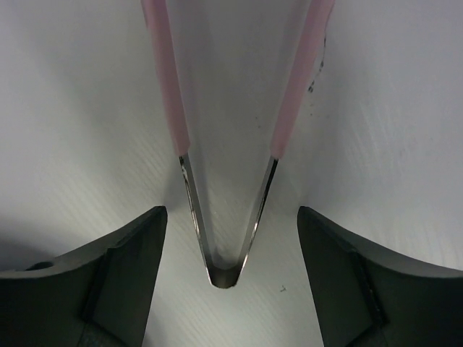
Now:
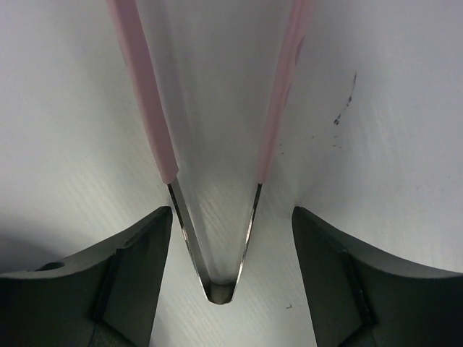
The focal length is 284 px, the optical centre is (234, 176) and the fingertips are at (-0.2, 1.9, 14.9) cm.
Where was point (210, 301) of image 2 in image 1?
[214, 285]
